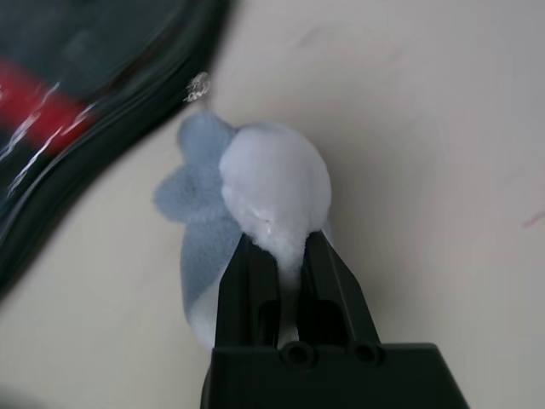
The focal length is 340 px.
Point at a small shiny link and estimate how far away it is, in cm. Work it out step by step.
Pixel: (197, 85)
Edges: (184, 101), (209, 77)
Size in the image = sqrt((209 - 184)**2 + (101 - 77)**2) = 35 px
Actual size ~ 1.9 cm
Distance from the camera = focal length * actual size / size in the image = 340 * 1.9 / 35 = 18.5 cm
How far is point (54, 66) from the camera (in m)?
0.170
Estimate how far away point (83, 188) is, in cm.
18.2
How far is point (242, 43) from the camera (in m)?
0.182
